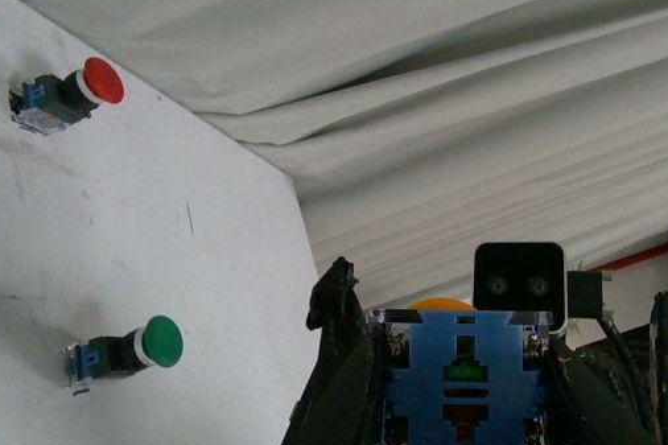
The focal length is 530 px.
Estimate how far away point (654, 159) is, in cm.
127.1
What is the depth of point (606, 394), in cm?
8.2
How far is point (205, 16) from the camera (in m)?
0.517
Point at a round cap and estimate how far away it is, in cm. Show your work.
Pixel: (161, 337)
Endpoints: (163, 316), (163, 366)
Size in pixels = 366 - 316 = 50 px
Actual size: about 3.6 cm
Depth = focal length * actual size / size in pixels = 530 * 3.6 / 50 = 38.2 cm
